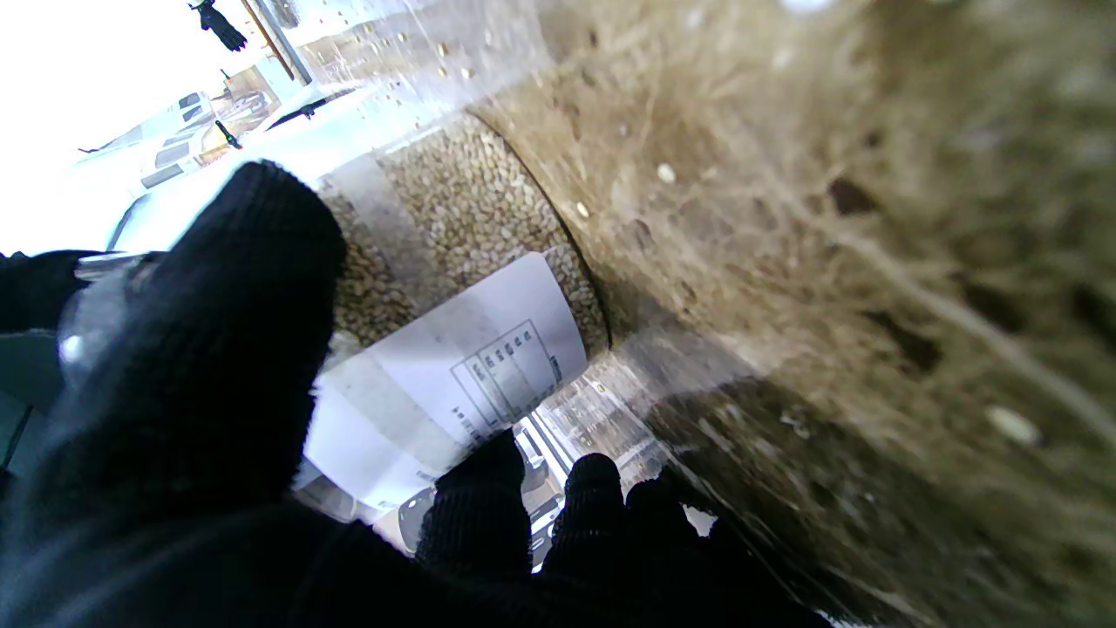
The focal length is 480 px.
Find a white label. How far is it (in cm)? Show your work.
Location: (439, 386)
Endpoints: (316, 465), (571, 315)
Apparent size = √((571 − 316)² + (465 − 315)²) = 296 px
Real size ≈ 5.9 cm
Distance from the camera = focal length × real size / apparent size = 480 × 5.9 / 296 = 9.6 cm
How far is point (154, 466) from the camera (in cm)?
5.3
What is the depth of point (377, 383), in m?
0.089
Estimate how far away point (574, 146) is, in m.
0.081
